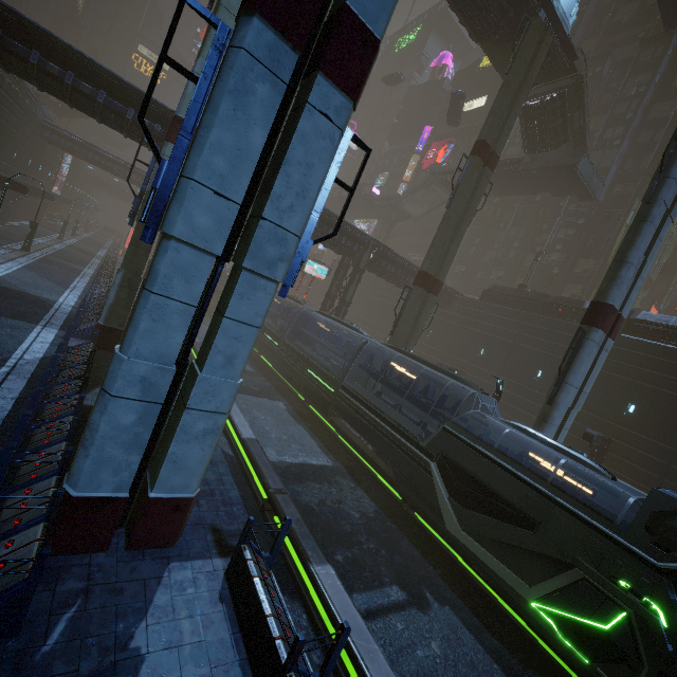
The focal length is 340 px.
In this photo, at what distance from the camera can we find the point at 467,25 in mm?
24219

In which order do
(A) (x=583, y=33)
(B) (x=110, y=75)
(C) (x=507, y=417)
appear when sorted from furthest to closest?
(A) (x=583, y=33) > (C) (x=507, y=417) > (B) (x=110, y=75)

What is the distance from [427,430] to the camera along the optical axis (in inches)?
638

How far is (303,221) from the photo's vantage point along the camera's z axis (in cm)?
614

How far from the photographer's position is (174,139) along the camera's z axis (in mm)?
13539

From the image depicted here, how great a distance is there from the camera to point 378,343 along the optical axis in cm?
4319

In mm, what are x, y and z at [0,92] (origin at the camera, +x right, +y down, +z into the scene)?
(-26022, -18936, 26062)

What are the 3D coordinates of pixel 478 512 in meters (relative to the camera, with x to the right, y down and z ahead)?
(4.55, 5.65, 10.98)

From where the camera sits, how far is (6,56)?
51.6 feet

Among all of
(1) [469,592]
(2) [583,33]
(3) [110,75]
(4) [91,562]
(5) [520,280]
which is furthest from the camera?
(2) [583,33]

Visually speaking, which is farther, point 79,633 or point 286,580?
point 286,580

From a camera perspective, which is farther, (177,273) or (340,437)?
(340,437)

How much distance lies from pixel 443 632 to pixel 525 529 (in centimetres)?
357

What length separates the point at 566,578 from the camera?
356 inches

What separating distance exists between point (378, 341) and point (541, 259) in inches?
845

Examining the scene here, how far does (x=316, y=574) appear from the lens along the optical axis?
8.11m

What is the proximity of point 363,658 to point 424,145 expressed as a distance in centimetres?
7432

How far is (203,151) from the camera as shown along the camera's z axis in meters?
5.05

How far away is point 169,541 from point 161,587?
81 cm

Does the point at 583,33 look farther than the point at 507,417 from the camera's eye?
Yes

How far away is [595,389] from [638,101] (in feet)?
115

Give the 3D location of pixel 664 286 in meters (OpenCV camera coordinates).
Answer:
(46.55, -7.47, 48.28)

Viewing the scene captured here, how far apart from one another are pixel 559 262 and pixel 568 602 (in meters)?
38.5
